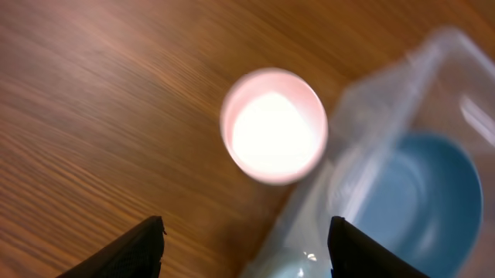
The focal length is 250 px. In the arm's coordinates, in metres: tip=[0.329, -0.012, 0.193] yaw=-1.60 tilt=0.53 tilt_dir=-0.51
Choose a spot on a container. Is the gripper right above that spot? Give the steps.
Container: at (428, 95)
Spot straight below the gripper: (200, 170)
Error right in the picture ≈ 0.342 m
Error up in the picture ≈ 0.107 m
Picture right, in the arm's axes = (cos(yaw), sin(yaw)) = (cos(-1.60), sin(-1.60)) = (-0.029, -1.000)
Picture up, in the arm's axes = (-sin(yaw), cos(yaw)) = (1.000, -0.029)
Move = error right × picture right + error up × picture up = 0.342 × (-0.029, -1.000) + 0.107 × (1.000, -0.029) = (0.097, -0.345) m
Target = tip + move = (0.329, -0.012) + (0.097, -0.345) = (0.426, -0.357) m
Length of the move = √(0.097² + (-0.345)²) = 0.358 m
Lined up (within 0.02 m)? 0.358 ≥ 0.02, so no
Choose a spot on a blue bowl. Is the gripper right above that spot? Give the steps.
Blue bowl: at (421, 217)
Spot straight below the gripper: (200, 170)
Error right in the picture ≈ 0.292 m
Error up in the picture ≈ -0.067 m
Picture right, in the arm's axes = (cos(yaw), sin(yaw)) = (cos(-1.60), sin(-1.60)) = (-0.029, -1.000)
Picture up, in the arm's axes = (-sin(yaw), cos(yaw)) = (1.000, -0.029)
Move = error right × picture right + error up × picture up = 0.292 × (-0.029, -1.000) + (-0.067) × (1.000, -0.029) = (-0.075, -0.290) m
Target = tip + move = (0.329, -0.012) + (-0.075, -0.290) = (0.254, -0.302) m
Length of the move = √((-0.075)² + (-0.290)²) = 0.300 m
Lined up (within 0.02 m)? 0.300 ≥ 0.02, so no
